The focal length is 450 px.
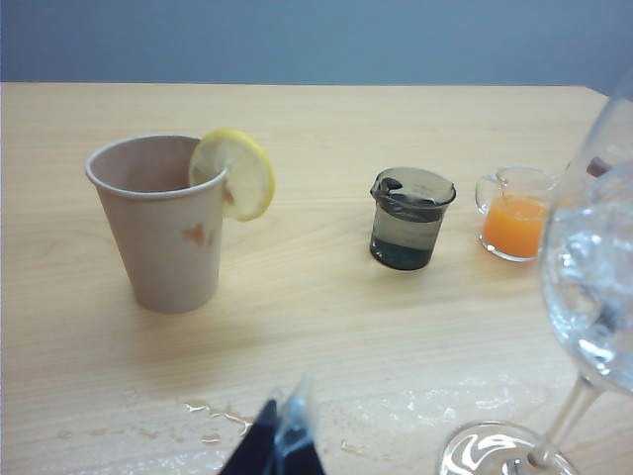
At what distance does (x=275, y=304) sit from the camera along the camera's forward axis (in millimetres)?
301

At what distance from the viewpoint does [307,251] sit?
35.2 centimetres

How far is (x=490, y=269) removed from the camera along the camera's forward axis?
35.8 cm

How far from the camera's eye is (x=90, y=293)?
0.292 m

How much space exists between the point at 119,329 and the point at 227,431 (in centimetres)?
9.8

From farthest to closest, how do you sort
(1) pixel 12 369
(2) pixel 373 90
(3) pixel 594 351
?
(2) pixel 373 90 > (1) pixel 12 369 > (3) pixel 594 351

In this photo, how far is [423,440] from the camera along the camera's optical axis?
0.230 m

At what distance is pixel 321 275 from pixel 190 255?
0.105m

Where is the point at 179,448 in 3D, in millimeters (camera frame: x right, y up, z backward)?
(-69, -100, -214)

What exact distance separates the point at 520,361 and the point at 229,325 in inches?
7.21

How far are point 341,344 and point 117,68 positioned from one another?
0.537m

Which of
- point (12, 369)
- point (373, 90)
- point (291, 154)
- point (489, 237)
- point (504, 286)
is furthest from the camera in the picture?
point (373, 90)

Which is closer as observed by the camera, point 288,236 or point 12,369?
point 12,369

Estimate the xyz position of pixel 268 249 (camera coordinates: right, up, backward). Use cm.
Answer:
(-4.4, -0.9, -34.9)

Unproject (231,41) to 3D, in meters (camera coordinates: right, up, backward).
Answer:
(-0.131, 0.278, -0.635)

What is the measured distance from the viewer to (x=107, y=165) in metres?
0.256

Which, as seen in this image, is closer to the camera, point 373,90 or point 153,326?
point 153,326

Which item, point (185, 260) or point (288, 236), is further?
point (288, 236)

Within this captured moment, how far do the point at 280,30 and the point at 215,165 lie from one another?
46.3cm

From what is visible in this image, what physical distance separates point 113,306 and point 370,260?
0.183m

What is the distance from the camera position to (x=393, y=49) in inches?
27.93

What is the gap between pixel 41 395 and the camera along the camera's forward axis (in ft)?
0.753

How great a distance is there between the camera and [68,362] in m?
0.248
